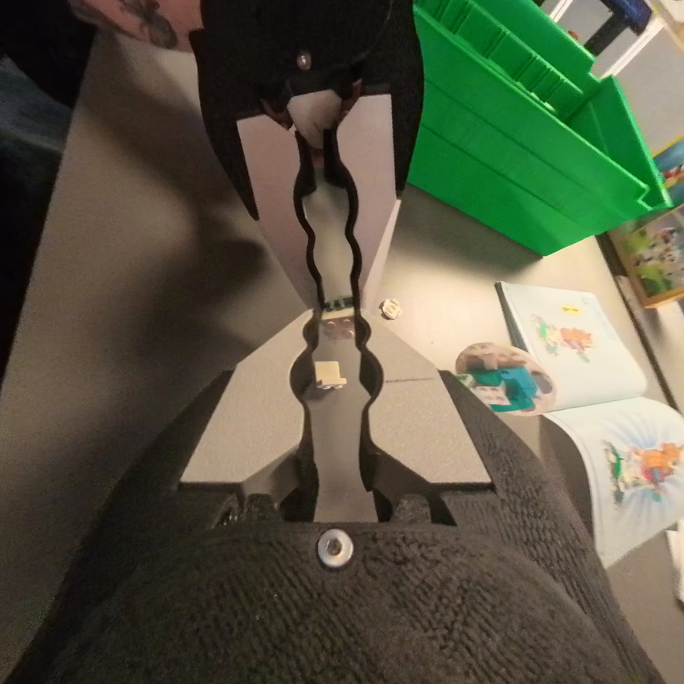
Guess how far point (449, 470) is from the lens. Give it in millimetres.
67mm
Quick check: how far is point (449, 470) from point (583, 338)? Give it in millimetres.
340mm
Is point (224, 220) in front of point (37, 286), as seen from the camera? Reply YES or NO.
NO
